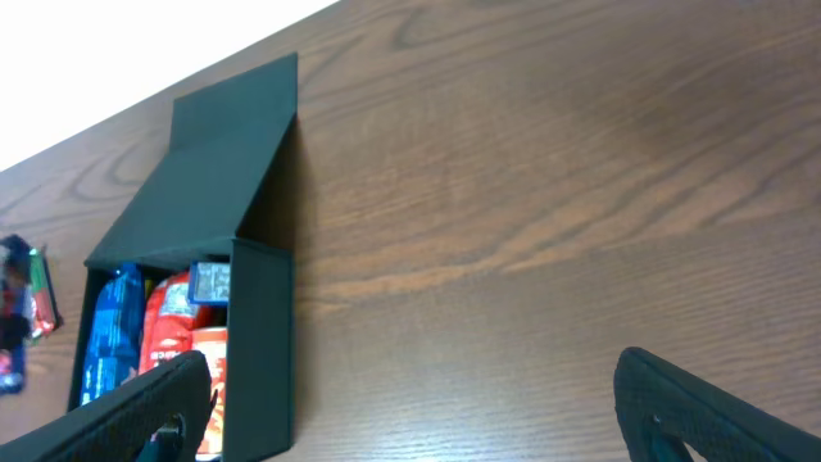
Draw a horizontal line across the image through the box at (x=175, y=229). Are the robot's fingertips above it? No
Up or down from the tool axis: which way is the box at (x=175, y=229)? Down
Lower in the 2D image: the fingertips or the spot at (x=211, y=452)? The spot at (x=211, y=452)
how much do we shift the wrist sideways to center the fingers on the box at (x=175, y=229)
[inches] Left: 8.7 in
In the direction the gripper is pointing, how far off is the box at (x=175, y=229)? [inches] 11.2 in
